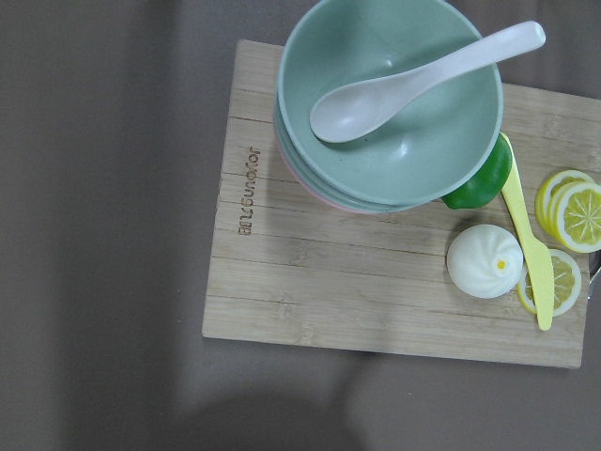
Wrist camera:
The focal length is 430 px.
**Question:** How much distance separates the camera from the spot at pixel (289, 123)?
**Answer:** 24.6 cm.

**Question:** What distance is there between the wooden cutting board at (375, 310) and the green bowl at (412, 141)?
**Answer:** 14.4 cm.

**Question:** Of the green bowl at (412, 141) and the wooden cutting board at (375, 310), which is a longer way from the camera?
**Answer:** The wooden cutting board.

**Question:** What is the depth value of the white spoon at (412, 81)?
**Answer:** 27.8 cm.

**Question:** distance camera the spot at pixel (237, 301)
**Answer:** 35.1 cm.

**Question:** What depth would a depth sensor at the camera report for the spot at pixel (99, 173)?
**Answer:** 34.5 cm.

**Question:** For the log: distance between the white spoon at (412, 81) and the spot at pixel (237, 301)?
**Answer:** 21.0 cm.

